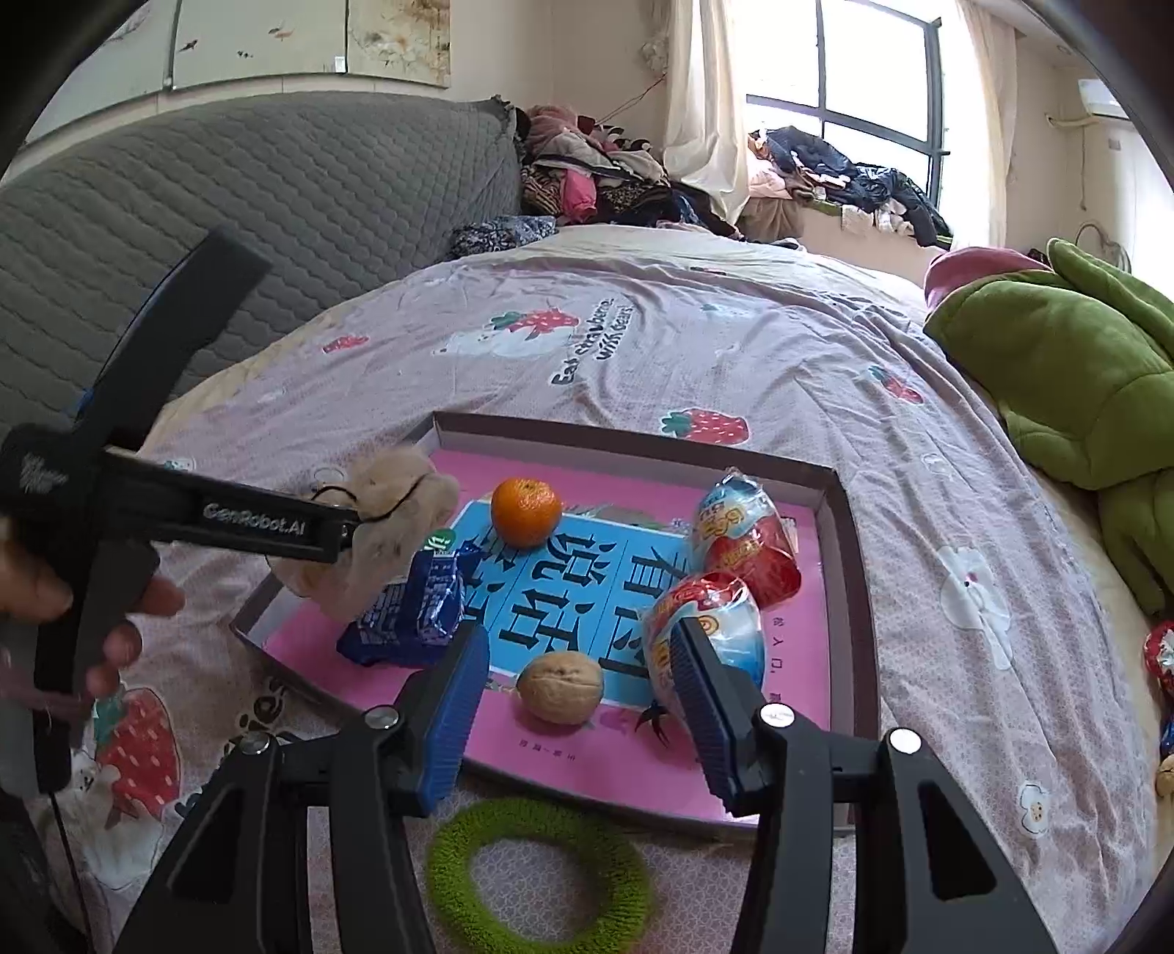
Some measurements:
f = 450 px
### How wide is the tangerine, for grasping purposes?
Options: 0.017 m | 0.026 m | 0.040 m | 0.061 m
0.040 m

### Compute the depth of the grey headboard in camera coordinates.
Options: 0.725 m | 1.450 m
0.725 m

